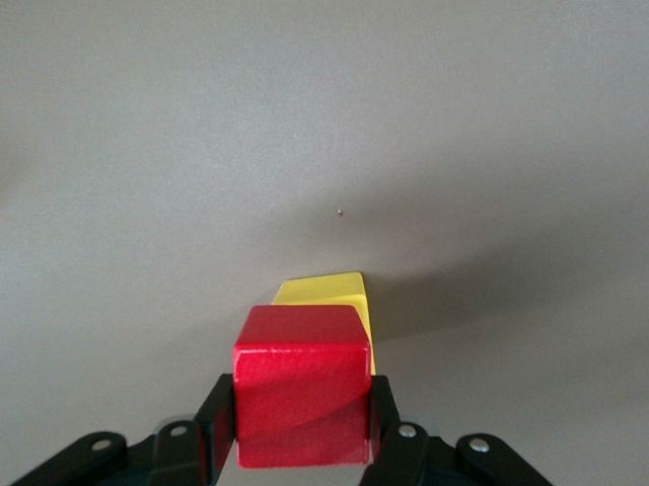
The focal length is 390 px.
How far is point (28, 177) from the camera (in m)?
0.24
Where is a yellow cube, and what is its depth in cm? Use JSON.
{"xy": [341, 289], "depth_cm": 22.1}
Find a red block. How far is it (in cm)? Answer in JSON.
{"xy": [302, 380], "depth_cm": 14.4}
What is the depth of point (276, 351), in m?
0.14
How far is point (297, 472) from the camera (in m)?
0.28
